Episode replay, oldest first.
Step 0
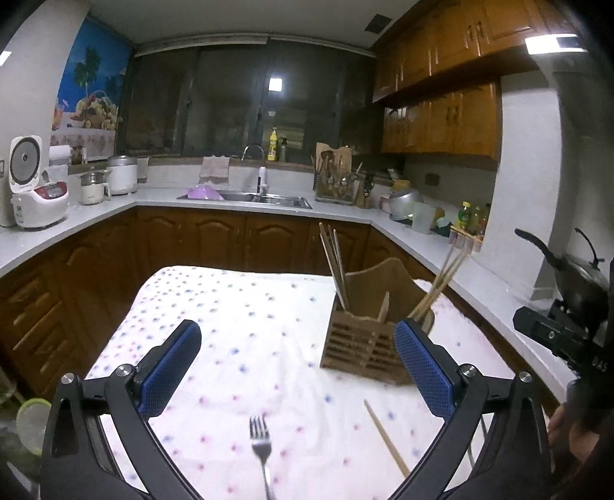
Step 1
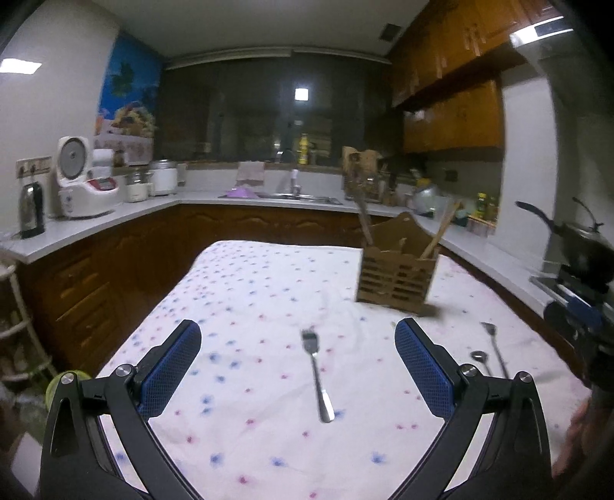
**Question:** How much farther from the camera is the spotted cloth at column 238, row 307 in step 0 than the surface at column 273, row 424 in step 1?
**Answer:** 0.9 feet

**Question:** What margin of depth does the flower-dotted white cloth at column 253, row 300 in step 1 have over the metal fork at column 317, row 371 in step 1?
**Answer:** Approximately 0.5 feet

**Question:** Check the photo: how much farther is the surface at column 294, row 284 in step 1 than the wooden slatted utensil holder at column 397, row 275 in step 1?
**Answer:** Approximately 0.3 feet

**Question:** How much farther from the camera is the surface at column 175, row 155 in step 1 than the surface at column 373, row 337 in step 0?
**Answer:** 5.5 feet

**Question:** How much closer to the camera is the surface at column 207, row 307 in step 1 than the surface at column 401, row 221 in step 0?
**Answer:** 3.2 feet

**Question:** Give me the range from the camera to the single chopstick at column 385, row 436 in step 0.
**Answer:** Approximately 0.7 feet

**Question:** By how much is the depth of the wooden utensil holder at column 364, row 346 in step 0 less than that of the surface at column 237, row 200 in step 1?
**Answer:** 3.6 feet

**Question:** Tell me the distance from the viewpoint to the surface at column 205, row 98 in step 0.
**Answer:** Approximately 5.3 feet

